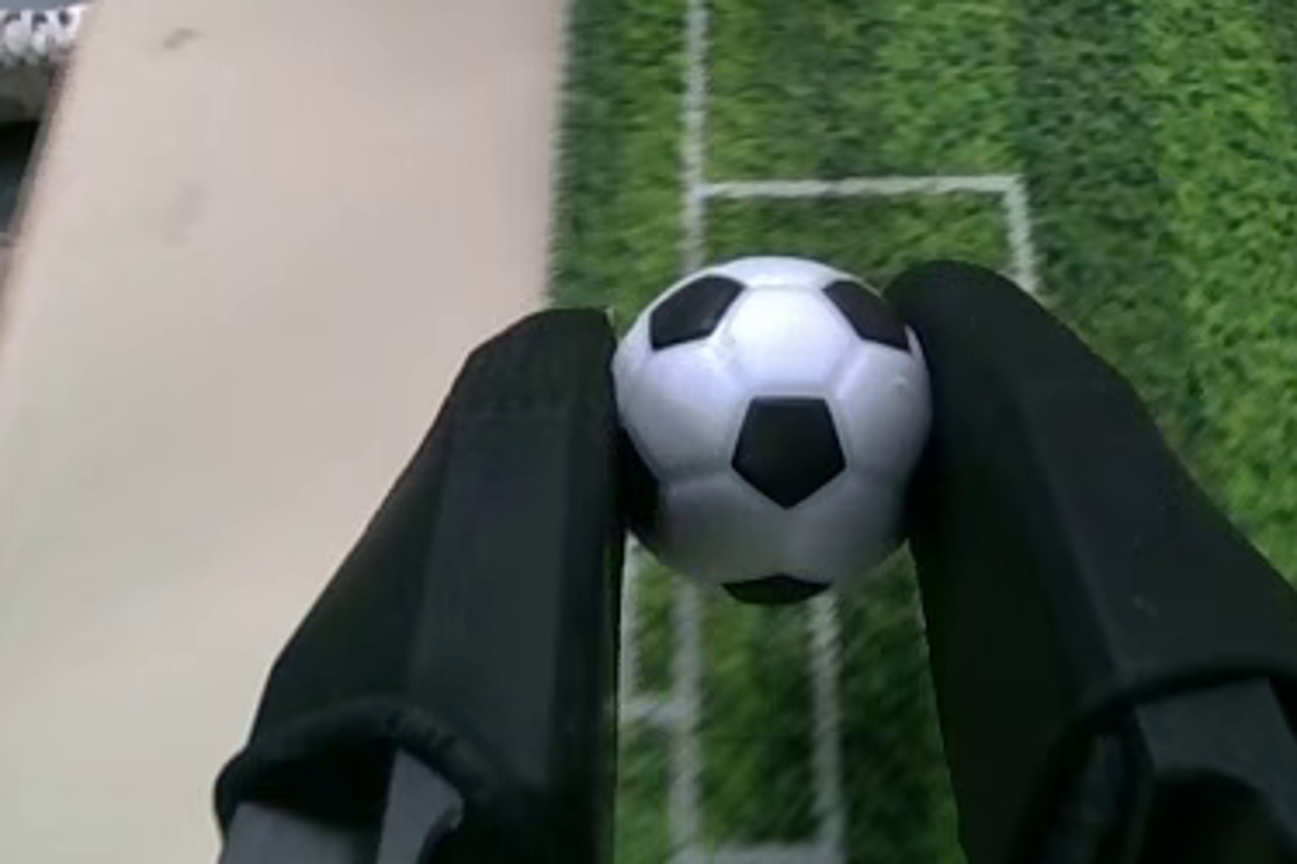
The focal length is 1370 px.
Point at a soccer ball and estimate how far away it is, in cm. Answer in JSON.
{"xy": [778, 425], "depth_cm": 8.2}
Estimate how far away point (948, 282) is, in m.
0.09
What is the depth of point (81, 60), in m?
0.16
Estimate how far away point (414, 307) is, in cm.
13.4
